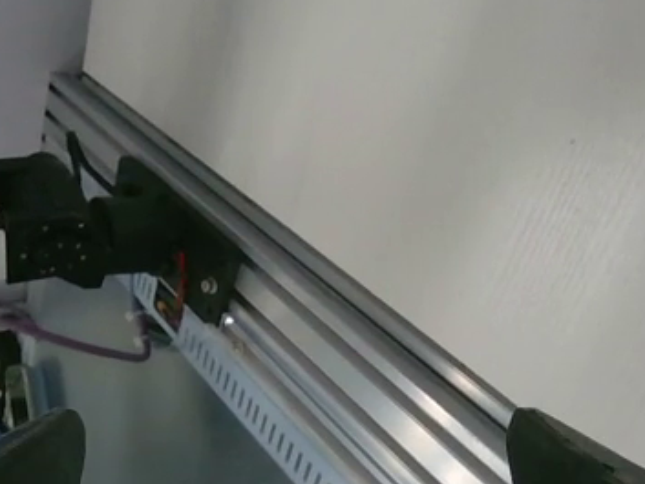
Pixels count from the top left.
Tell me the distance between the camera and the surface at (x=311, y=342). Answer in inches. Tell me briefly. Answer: 18.7 in.
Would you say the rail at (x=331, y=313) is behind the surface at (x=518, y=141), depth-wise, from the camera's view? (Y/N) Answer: Y
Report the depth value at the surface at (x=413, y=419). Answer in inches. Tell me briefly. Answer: Depth: 16.0 in.
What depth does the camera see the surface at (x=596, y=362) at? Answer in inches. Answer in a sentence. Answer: It's about 12.6 in away.
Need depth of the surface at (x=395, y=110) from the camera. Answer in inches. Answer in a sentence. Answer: The surface at (x=395, y=110) sits about 16.1 in away.
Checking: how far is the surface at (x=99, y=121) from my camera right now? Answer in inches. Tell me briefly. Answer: Maybe 27.9 in.
